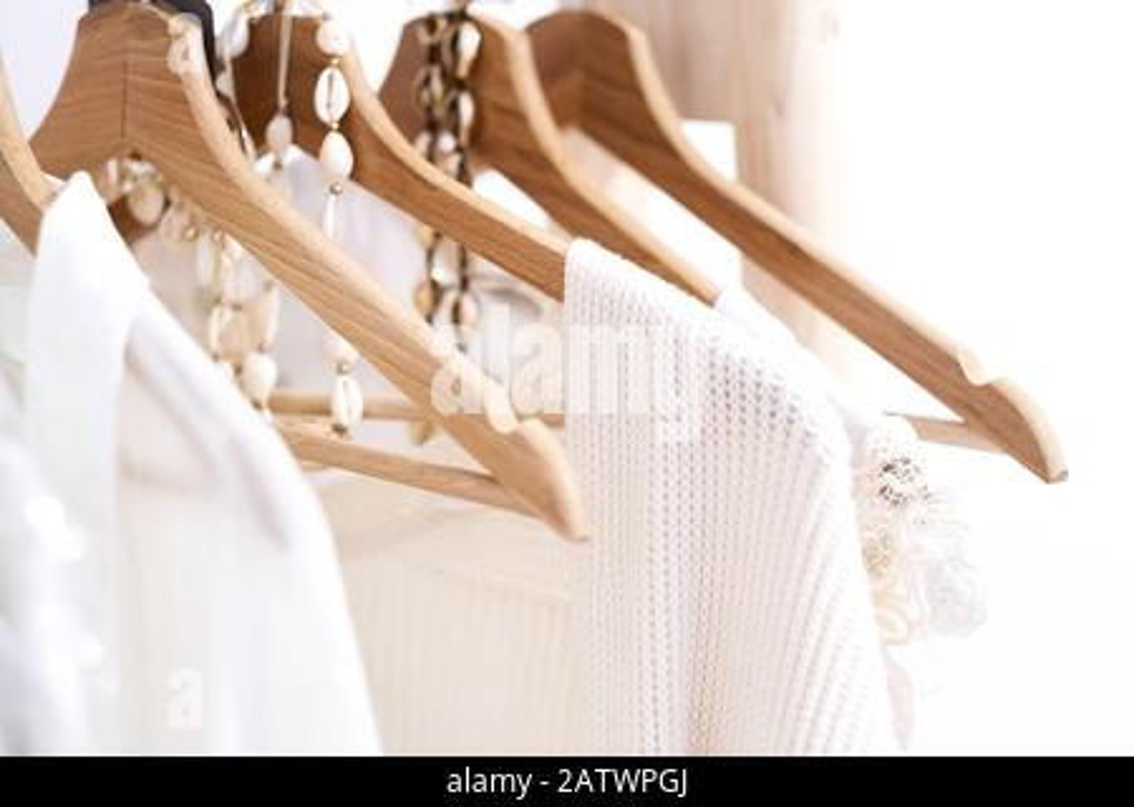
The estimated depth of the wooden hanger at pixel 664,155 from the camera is 86cm.
